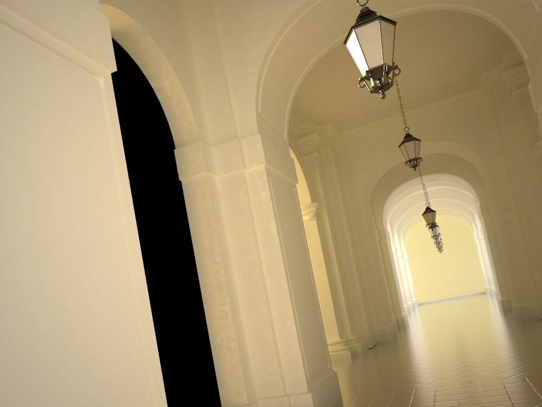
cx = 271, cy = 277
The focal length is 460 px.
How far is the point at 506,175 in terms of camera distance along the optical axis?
42.4 feet

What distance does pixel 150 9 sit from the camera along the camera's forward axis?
575cm

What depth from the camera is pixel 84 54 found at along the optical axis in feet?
10.6

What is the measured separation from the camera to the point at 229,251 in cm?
644

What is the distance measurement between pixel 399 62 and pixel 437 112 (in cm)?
352

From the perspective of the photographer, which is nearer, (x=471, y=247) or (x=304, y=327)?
(x=304, y=327)

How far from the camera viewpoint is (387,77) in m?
4.19

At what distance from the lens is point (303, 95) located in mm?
11345

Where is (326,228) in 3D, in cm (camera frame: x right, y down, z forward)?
(156, -138, 1296)

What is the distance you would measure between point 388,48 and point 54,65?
9.33ft

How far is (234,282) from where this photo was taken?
639 cm

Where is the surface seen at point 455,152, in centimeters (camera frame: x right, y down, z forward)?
(576, -388, 1443)

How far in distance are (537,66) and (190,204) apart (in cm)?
478

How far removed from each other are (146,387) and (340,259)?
1066 centimetres

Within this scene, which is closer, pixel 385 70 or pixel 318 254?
pixel 385 70

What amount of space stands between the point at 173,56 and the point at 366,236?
941 centimetres

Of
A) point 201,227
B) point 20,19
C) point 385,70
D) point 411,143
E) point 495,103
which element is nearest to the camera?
point 20,19

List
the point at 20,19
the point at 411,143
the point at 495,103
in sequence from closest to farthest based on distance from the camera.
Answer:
the point at 20,19
the point at 411,143
the point at 495,103

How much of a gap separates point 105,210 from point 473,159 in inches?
525

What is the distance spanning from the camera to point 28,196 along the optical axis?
8.37 ft

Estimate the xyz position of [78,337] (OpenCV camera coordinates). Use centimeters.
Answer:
(-111, 35, 267)

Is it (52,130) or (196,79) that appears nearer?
(52,130)

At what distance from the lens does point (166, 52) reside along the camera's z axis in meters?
5.91
